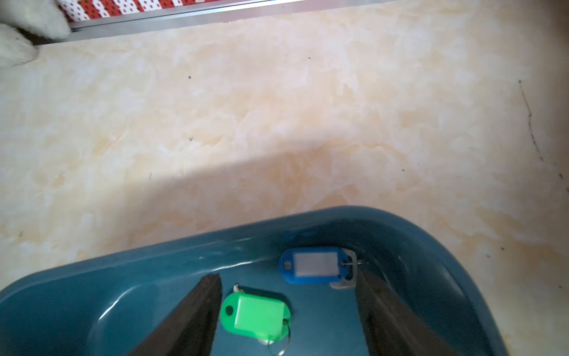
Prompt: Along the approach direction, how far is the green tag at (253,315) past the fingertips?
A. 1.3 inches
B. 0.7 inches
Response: B

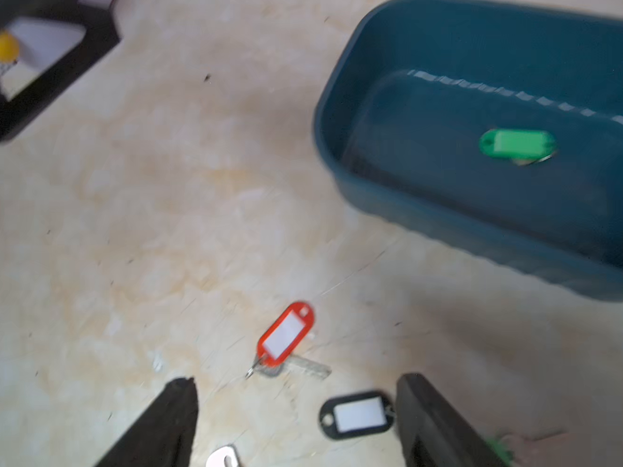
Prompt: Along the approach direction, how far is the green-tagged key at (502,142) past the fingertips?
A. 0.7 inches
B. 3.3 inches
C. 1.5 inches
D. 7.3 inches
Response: D

